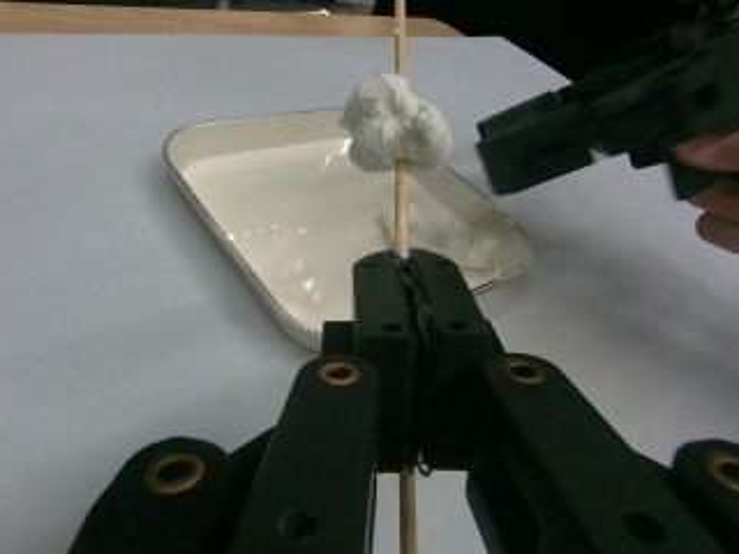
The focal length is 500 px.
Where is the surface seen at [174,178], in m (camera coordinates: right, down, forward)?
(-0.090, -0.045, 0.229)

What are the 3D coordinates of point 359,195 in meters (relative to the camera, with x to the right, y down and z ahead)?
(-0.006, -0.046, 0.280)

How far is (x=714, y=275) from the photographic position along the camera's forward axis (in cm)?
33.9

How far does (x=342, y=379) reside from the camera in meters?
0.072

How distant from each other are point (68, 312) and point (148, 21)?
1.047 ft

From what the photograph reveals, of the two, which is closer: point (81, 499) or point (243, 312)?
point (81, 499)

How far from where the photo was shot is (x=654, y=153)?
21.6 cm

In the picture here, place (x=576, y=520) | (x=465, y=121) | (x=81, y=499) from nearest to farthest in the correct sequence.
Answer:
1. (x=576, y=520)
2. (x=81, y=499)
3. (x=465, y=121)

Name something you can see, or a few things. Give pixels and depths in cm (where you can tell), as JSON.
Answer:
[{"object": "thin wooden skewer", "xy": [398, 70]}, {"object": "shallow white tray", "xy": [245, 132], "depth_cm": 27.2}]

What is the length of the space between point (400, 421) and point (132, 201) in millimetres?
194

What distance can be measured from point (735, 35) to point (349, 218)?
0.553ft

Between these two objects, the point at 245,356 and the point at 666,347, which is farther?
the point at 666,347

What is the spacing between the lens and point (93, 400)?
0.159 meters

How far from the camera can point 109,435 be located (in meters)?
0.153

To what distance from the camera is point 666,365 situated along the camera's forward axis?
258 millimetres

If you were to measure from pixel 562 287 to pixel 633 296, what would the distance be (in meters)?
0.049

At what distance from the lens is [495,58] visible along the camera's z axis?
0.531 metres

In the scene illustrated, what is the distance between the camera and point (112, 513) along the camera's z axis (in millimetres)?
51
